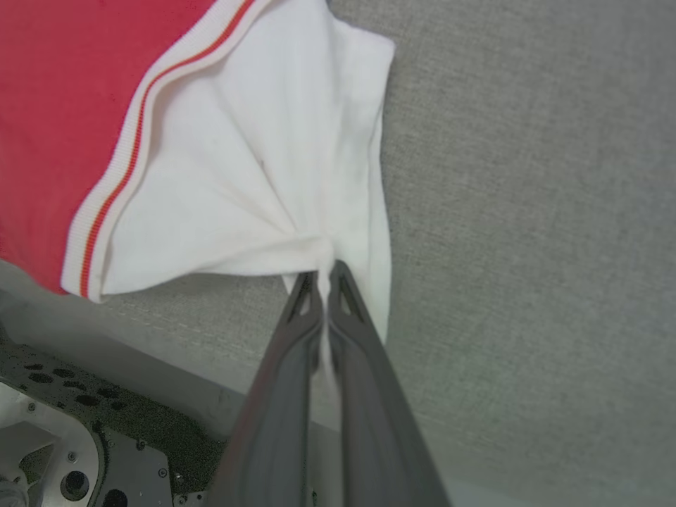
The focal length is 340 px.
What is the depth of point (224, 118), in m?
0.142
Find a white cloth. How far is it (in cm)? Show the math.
Position in the image: (256, 203)
Edges: (152, 136), (380, 174)
Apparent size = sqrt((380 - 152)^2 + (174 - 136)^2) = 231 px
Real size ≈ 10.0 cm
Depth = focal length * real size / apparent size = 340 * 10.0 / 231 = 14.7 cm
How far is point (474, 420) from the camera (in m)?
0.145
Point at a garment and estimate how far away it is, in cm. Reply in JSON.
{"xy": [141, 141], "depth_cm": 14.5}
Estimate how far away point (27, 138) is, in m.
0.151
